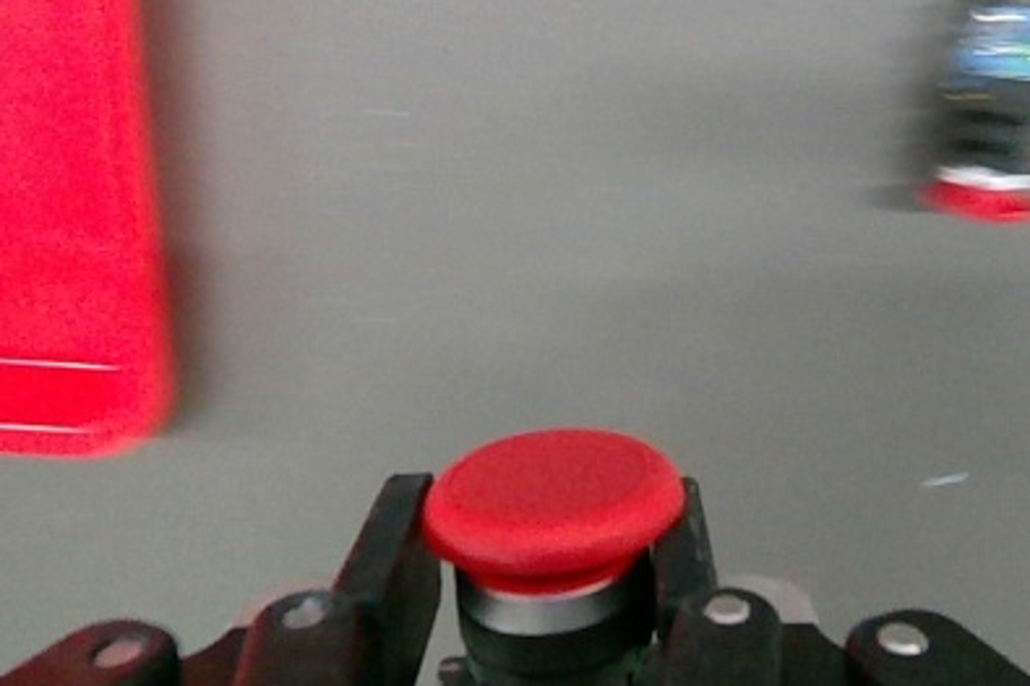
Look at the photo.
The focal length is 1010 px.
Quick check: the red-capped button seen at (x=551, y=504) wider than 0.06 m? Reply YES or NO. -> NO
